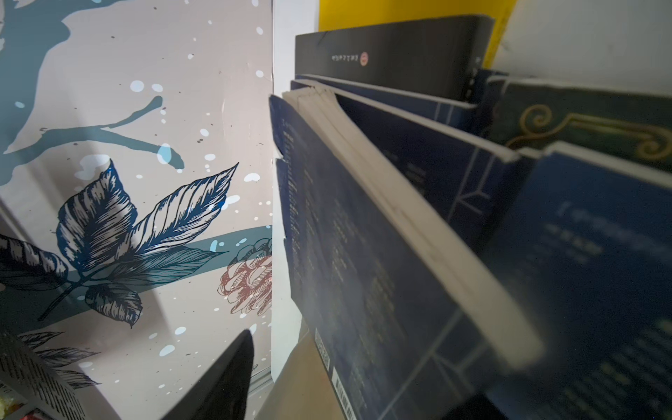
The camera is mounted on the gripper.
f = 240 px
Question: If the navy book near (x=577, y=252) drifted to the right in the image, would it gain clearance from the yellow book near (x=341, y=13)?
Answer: Yes.

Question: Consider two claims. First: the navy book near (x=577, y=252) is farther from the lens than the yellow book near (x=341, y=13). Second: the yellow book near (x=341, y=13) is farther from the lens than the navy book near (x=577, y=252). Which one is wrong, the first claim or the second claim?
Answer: The first claim.

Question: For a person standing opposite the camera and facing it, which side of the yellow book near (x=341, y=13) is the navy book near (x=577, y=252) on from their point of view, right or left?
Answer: Left.

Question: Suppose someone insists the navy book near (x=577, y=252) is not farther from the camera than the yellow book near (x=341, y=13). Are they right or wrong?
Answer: Right.

